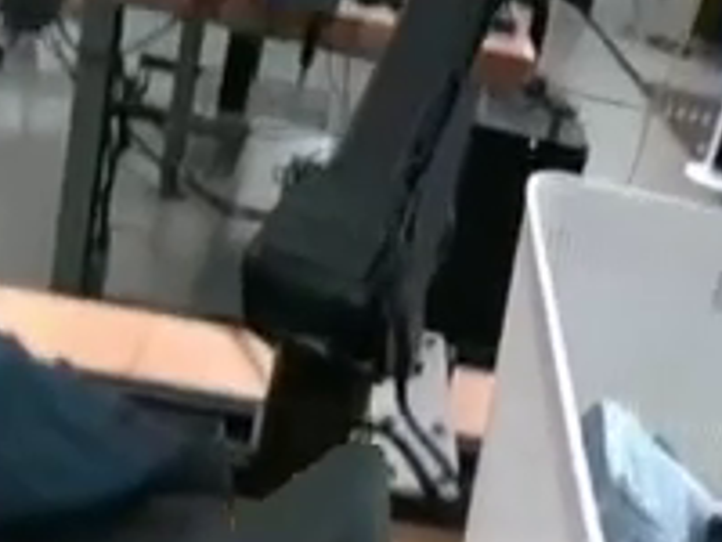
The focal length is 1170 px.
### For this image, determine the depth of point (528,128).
2408 mm

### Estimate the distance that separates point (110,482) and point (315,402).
146 mm

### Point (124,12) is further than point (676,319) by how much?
1428 mm

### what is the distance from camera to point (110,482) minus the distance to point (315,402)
-119 mm

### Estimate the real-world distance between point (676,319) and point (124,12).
1589 mm

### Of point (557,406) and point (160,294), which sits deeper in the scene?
Point (160,294)

